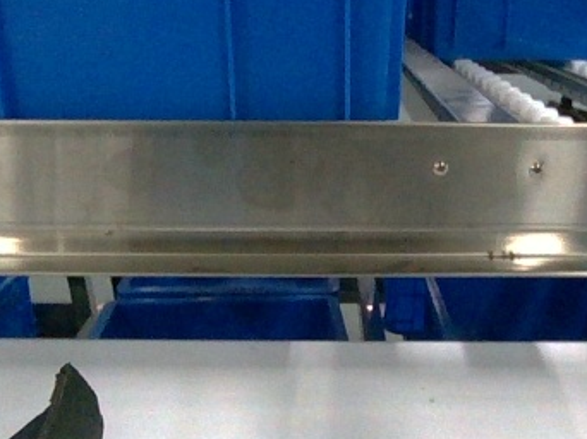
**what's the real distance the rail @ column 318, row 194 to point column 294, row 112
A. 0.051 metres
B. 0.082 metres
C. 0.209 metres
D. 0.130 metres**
A

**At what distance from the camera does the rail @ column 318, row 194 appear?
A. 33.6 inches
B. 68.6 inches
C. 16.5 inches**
C

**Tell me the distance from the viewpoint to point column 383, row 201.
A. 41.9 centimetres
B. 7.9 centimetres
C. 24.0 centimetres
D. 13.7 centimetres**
A

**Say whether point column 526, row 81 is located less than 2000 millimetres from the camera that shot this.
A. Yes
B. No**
A

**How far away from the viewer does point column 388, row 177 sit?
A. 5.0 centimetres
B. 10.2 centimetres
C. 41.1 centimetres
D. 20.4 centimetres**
C

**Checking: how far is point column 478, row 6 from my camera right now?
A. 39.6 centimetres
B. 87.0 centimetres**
B

